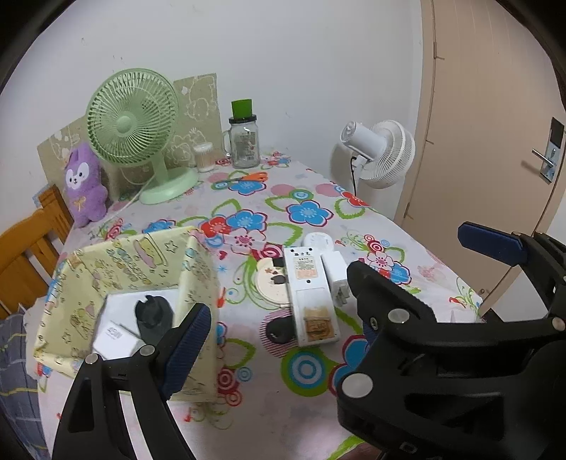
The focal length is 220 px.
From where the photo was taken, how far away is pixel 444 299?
23.2 cm

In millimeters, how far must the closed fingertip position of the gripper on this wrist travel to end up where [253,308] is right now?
128

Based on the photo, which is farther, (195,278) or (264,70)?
(264,70)

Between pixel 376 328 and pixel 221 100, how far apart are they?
2.219 feet

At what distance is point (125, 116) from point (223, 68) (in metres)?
0.35

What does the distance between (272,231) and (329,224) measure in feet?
0.31

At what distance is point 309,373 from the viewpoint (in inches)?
7.43

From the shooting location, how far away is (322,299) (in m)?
0.22

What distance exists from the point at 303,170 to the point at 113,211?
20.49 inches

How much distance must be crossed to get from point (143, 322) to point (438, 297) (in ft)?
1.23

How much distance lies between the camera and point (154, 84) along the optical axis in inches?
10.11

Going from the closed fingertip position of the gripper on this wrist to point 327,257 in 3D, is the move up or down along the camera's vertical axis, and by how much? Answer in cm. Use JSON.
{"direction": "up", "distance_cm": 2.3}

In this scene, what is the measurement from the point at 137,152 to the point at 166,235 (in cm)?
27.5

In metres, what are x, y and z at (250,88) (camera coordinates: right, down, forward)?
(-0.105, -0.482, 0.528)

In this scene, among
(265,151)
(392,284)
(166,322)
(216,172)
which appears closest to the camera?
(392,284)

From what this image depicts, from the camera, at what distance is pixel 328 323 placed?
0.683ft

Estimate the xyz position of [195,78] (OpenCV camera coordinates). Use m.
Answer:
(-0.249, -0.468, 0.429)

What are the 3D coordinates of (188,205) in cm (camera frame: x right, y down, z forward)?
(-20.4, -9.0, 42.5)

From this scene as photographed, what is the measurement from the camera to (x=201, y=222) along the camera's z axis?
1.235ft

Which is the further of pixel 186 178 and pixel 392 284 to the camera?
pixel 186 178

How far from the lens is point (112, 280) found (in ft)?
0.73

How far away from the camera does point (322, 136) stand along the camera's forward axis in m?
0.76

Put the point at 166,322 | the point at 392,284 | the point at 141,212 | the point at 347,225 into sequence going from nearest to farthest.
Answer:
the point at 392,284, the point at 166,322, the point at 347,225, the point at 141,212

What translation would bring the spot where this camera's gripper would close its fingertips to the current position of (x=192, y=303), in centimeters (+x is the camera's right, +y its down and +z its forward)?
(-7.2, 0.9, 2.5)

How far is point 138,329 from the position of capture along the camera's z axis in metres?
0.20

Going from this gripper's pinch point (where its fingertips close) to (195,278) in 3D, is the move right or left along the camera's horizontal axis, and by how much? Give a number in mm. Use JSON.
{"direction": "left", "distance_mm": 76}

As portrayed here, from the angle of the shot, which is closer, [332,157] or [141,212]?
[141,212]
